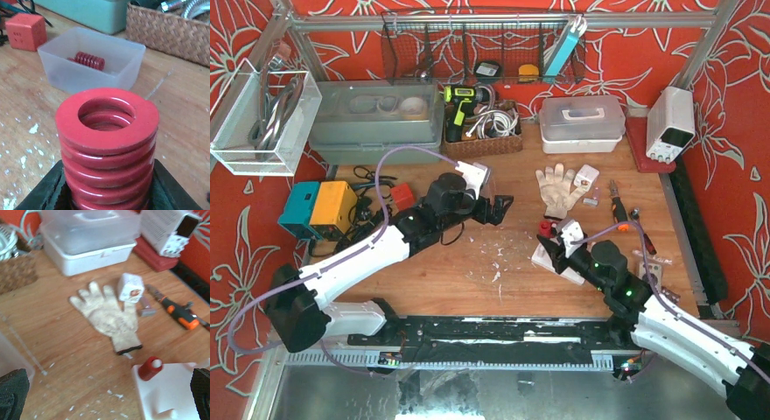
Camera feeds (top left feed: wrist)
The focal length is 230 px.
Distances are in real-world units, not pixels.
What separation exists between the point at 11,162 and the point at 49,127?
0.226 ft

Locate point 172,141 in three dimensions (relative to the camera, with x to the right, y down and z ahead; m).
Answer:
(0.093, 0.050, 0.326)

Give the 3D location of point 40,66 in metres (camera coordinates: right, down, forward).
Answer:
(-0.127, -0.076, 0.456)

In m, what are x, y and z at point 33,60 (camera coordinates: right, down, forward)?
(-0.145, -0.089, 0.469)

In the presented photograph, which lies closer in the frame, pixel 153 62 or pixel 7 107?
pixel 7 107

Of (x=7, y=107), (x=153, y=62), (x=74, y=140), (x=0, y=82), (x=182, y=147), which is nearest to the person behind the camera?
(x=74, y=140)

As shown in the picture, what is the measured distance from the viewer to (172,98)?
395 mm

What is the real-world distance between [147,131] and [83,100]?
0.023m

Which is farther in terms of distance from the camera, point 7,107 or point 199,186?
point 7,107

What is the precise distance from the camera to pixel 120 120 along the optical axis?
0.261ft

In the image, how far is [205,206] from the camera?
26.0 cm

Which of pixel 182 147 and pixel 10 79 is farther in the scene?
pixel 10 79

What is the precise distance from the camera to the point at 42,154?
11.99 inches

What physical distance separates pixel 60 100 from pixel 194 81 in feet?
0.808

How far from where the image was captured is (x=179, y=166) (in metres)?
0.298

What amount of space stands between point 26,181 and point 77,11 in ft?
1.451

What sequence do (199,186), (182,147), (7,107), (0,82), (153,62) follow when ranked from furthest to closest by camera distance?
1. (153,62)
2. (0,82)
3. (7,107)
4. (182,147)
5. (199,186)

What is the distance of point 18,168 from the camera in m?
0.289

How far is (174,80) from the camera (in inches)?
17.11

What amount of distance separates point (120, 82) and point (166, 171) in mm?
256

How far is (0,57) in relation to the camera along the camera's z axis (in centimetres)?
47.7

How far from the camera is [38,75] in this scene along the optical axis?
432 mm

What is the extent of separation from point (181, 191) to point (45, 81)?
38.2cm
